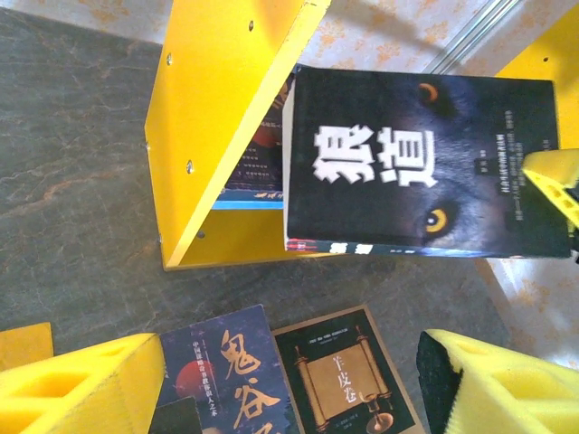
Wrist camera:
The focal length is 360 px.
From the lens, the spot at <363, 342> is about 43.2 cm away.
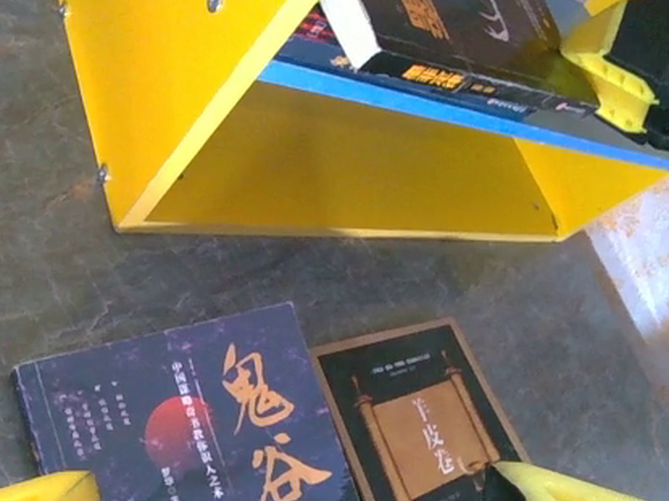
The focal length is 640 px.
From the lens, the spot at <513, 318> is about 56.7 cm away.
